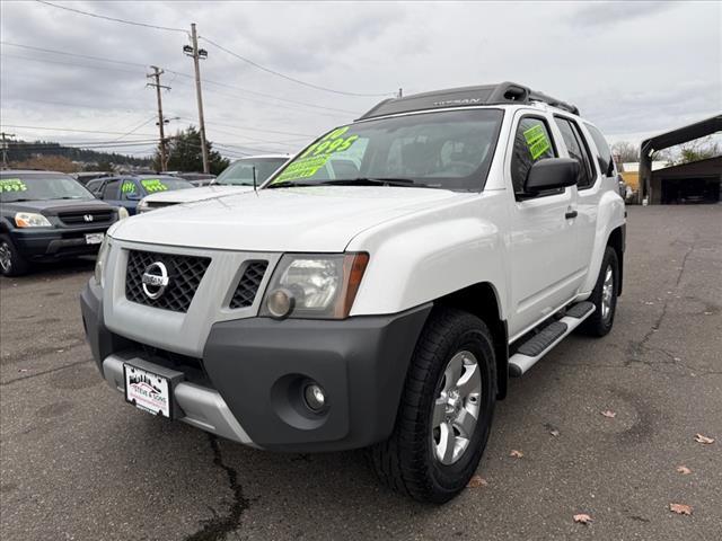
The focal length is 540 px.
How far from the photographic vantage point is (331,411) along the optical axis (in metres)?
1.83

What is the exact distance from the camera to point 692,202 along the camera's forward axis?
31141 millimetres

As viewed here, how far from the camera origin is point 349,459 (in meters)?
2.71

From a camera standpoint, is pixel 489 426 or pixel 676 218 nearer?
pixel 489 426

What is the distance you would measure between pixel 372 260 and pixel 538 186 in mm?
1290

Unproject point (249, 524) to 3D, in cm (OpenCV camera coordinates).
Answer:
(-46, 106, 224)

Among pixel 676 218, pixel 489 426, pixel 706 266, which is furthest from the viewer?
pixel 676 218

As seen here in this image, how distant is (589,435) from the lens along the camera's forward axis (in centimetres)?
294

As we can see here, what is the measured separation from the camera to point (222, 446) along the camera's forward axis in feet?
9.45

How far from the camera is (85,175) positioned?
1241 inches

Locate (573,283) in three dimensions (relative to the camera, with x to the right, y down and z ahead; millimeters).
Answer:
(1481, 90, 3748)

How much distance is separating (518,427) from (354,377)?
1.66m

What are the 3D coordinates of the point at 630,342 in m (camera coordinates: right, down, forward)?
(2.28, 0.61, 4.56)

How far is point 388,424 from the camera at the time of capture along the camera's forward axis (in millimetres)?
1883

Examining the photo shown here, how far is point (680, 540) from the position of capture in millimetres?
2092

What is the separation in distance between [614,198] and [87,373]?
4.44 meters

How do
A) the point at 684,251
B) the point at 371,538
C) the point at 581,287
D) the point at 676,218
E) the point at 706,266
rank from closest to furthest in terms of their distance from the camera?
1. the point at 371,538
2. the point at 581,287
3. the point at 706,266
4. the point at 684,251
5. the point at 676,218

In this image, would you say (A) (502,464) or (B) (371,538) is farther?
(A) (502,464)

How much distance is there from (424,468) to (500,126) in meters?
1.87

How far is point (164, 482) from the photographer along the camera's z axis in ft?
8.41

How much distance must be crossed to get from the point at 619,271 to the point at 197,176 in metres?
19.1

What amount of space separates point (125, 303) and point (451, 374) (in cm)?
143

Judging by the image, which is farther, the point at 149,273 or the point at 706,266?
the point at 706,266
